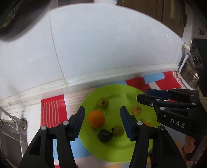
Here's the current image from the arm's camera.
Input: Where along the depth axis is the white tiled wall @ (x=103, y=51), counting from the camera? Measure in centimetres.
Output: ~18.4cm
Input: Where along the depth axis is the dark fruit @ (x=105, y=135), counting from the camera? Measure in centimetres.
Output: ~13.8cm
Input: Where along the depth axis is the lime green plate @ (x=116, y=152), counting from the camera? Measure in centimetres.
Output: ~12.5cm
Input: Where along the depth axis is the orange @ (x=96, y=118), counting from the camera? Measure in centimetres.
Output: ~15.7cm
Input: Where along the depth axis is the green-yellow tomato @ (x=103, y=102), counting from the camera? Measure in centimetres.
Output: ~19.8cm
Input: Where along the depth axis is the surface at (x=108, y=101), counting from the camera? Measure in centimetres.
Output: ~22.0cm
